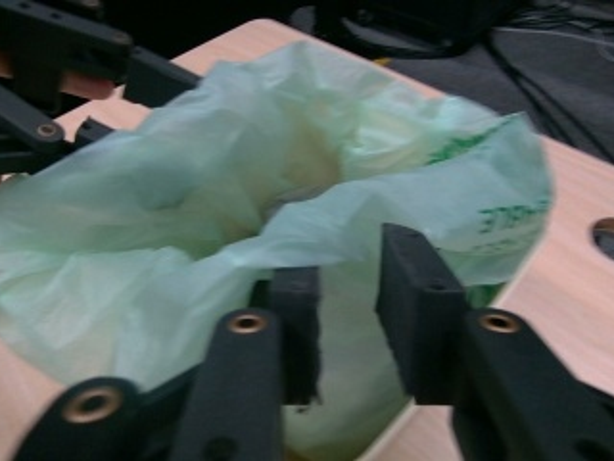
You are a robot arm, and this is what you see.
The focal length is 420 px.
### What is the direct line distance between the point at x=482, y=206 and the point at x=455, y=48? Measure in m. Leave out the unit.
1.750

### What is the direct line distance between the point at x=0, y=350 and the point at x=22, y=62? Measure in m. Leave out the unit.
0.240

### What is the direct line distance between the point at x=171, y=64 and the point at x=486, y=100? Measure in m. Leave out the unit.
1.508

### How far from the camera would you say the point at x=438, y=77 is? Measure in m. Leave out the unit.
1.571

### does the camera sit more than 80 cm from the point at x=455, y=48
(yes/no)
yes

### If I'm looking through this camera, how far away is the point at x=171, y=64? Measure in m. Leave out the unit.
0.184

